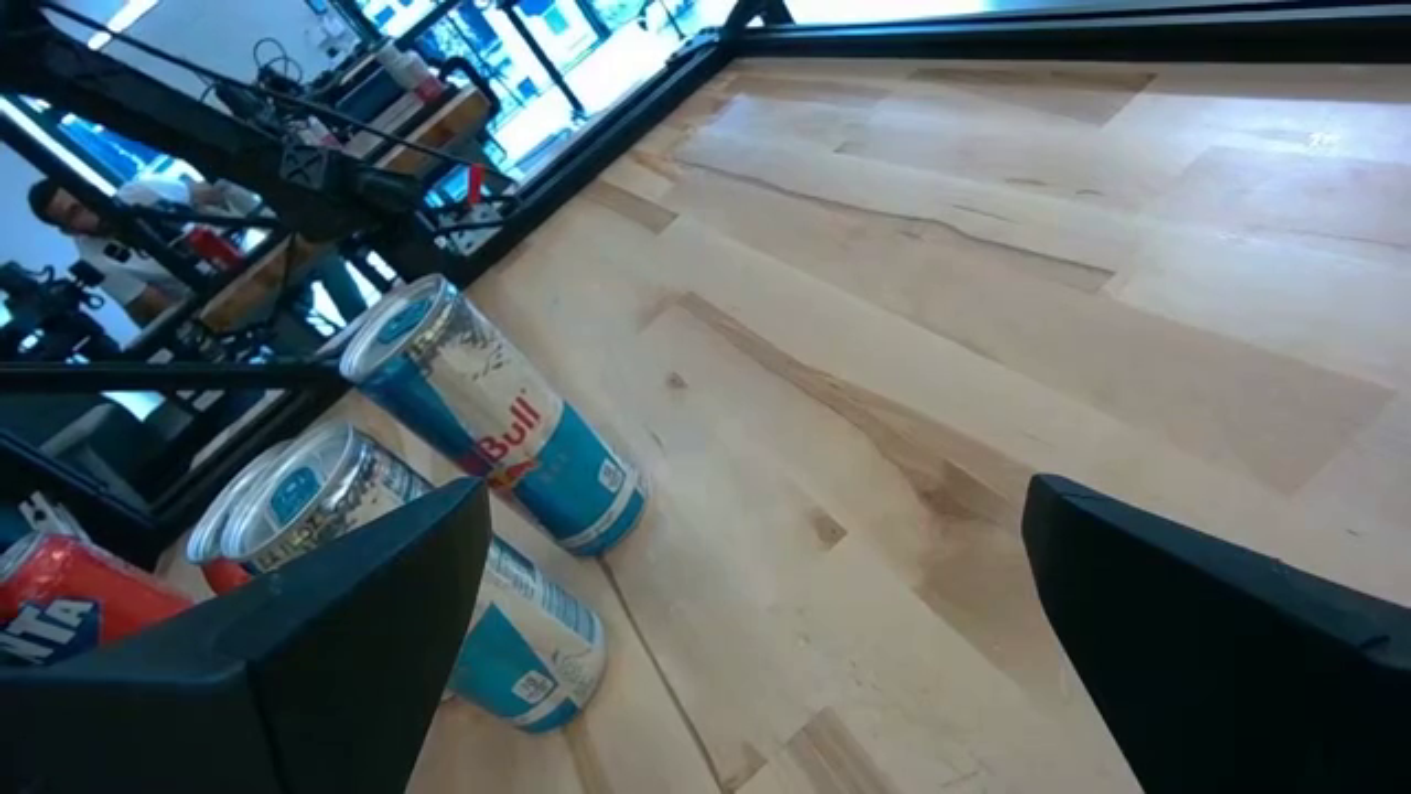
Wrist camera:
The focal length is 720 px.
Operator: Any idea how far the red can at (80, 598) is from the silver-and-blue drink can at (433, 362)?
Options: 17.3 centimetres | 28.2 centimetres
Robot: 28.2 centimetres
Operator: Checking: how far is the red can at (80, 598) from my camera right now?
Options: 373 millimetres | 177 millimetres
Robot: 373 millimetres
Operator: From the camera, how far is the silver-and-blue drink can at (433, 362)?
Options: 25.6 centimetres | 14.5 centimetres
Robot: 25.6 centimetres
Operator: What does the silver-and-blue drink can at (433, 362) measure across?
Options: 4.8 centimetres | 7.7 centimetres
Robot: 4.8 centimetres
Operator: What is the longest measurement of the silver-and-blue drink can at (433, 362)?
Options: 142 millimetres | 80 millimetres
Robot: 142 millimetres
